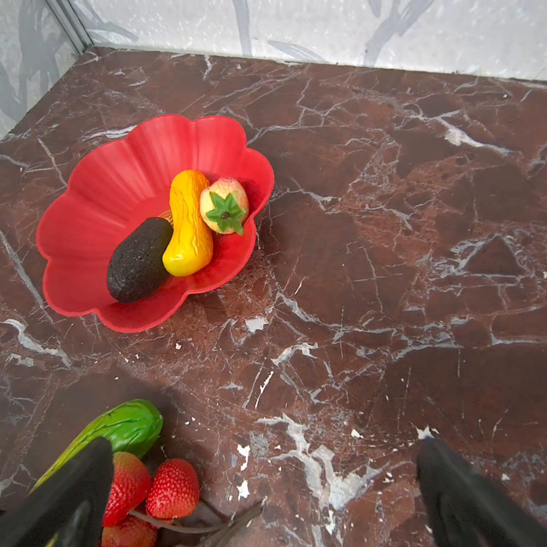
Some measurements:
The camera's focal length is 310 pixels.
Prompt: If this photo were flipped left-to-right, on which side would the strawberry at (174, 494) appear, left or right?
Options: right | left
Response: right

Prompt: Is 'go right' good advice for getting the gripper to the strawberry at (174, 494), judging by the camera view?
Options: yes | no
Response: no

